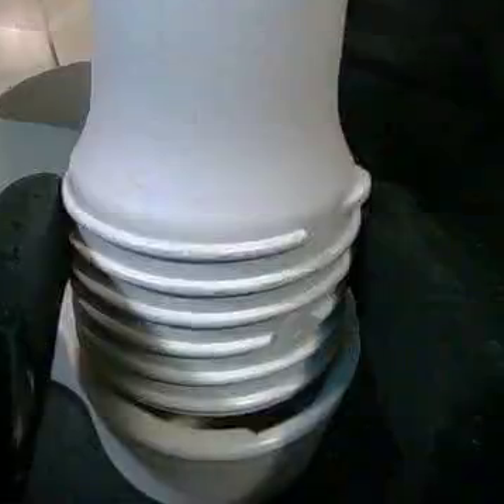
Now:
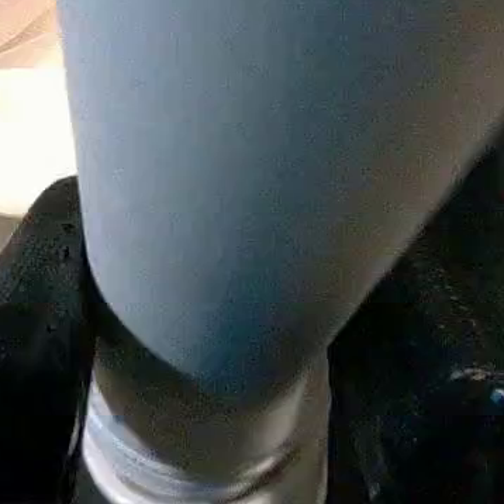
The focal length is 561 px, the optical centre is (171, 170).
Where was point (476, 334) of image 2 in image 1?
on the gripper
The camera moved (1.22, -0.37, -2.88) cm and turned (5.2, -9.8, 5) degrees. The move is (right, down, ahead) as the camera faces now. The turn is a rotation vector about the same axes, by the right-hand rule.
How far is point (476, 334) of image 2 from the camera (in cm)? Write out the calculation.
In image 1: it moves with the camera, so can't triangulate
Depth ≈ 6.5 cm
